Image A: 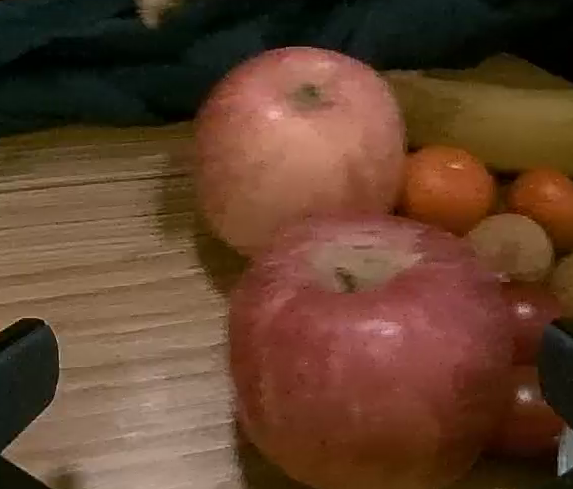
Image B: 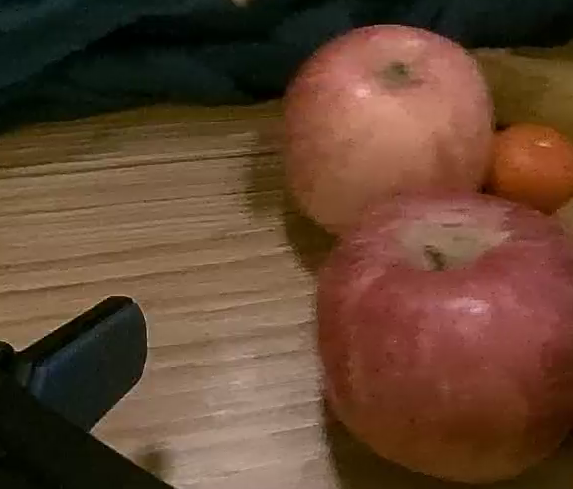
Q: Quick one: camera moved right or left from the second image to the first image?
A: right
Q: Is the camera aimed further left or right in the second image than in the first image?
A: left
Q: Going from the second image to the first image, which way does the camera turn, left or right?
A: right
